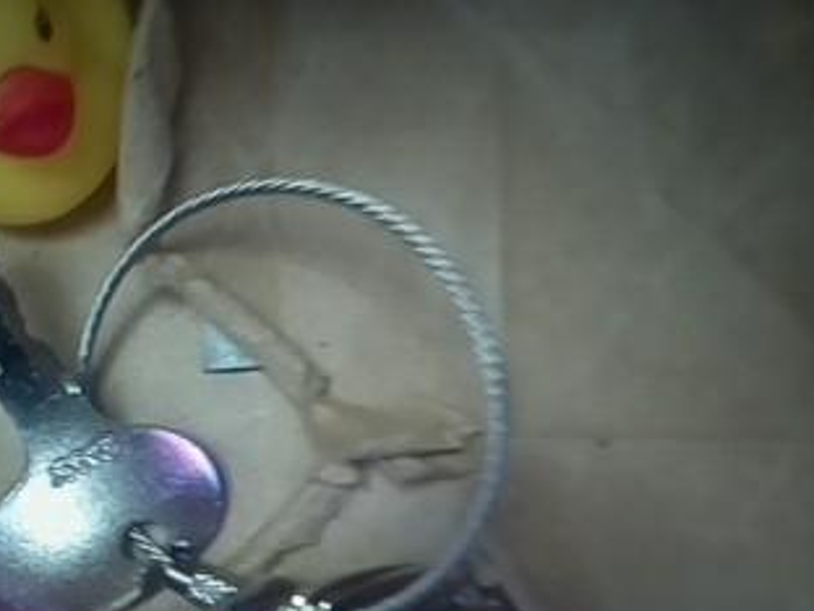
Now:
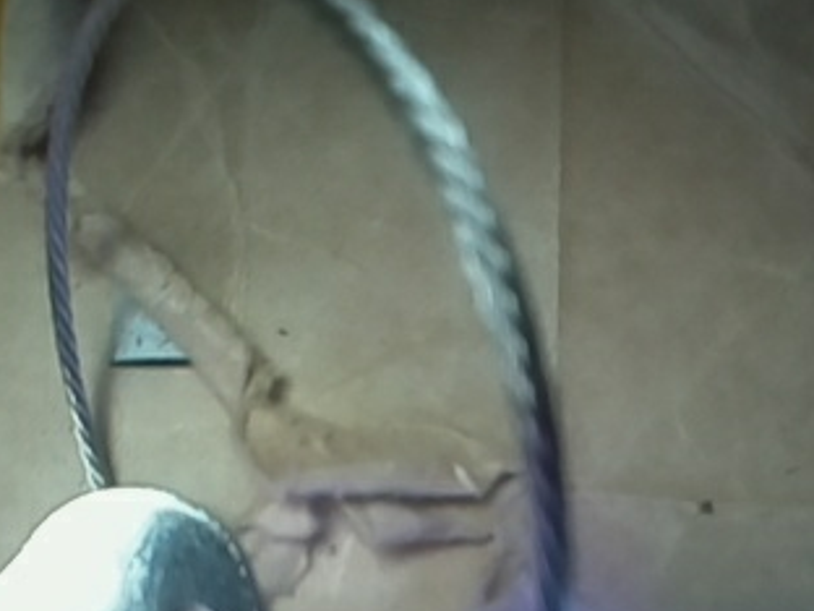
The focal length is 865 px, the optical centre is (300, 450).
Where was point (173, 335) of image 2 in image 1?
[249, 352]
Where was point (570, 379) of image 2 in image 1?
[512, 364]
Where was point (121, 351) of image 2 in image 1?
[210, 363]
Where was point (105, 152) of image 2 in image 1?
[182, 217]
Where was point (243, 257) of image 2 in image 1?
[289, 291]
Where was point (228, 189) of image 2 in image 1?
[273, 240]
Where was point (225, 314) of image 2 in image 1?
[285, 338]
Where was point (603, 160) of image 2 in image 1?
[531, 205]
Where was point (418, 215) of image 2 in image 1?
[407, 253]
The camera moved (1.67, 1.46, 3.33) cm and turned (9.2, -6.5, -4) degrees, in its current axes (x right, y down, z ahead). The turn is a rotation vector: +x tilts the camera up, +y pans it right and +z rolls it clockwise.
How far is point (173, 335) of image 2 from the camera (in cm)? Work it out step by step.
Same point in image 1: (249, 352)
Lens distortion: small
With the camera's turn undone = (249, 352) rotated by (-9.2, 6.5, 4) degrees = (349, 492)
Parallax in x = 349 - 173 = 176 px
Pixels from centre = 349 - 300 = 49 px
Depth = (focal length * move right - pixels from centre * move ahead) / parallax = (865 * 1.67 - 49 * 3.33) / 176 = (1444.55 - 163.17) / 176 = 1281.38 / 176 = 7.3 cm
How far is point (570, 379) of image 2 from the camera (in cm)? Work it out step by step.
Same point in image 1: (512, 364)
Lens distortion: small
With the camera's turn undone = (512, 364) rotated by (-9.2, 6.5, 4) degrees = (620, 522)
Parallax in y = 522 - 379 = 143 px
Pixels from centre = 522 - 450 = 72 px
Depth = (focal length * move down - pixels from centre * move ahead) / parallax = (865 * 1.46 - 72 * 3.33) / 143 = (1262.9 - 239.76) / 143 = 1023.14 / 143 = 7.2 cm
